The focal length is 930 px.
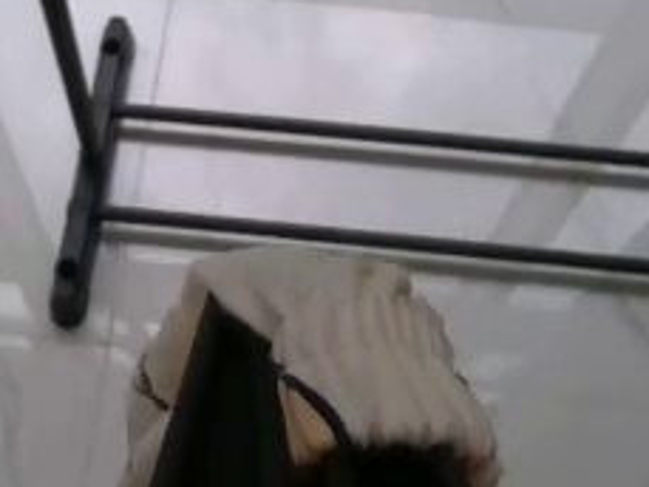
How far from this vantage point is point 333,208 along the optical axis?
1117mm

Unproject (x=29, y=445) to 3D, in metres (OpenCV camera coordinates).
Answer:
(-0.319, 0.219, 0.949)

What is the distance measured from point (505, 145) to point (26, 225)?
57.7 cm

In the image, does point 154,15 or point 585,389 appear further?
point 154,15

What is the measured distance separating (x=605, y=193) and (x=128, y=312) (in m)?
0.587

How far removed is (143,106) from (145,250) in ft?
0.598

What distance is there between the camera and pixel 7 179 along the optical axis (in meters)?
1.082

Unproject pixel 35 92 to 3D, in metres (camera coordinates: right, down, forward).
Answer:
(-0.368, -0.191, 1.140)

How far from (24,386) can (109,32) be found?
45.6 centimetres

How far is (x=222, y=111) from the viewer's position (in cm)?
116.0

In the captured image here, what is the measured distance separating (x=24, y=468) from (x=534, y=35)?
837mm

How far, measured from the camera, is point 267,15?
4.029 ft

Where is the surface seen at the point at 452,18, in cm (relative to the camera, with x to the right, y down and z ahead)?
(15.8, -29.1, 125.8)

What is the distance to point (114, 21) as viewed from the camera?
1.151 meters

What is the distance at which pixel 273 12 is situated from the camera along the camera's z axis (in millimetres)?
1231

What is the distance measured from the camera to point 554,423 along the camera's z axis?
103.3 centimetres

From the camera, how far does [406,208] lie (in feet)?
3.704

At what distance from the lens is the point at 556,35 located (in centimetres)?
126.2

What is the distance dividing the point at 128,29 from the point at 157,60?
5.3cm
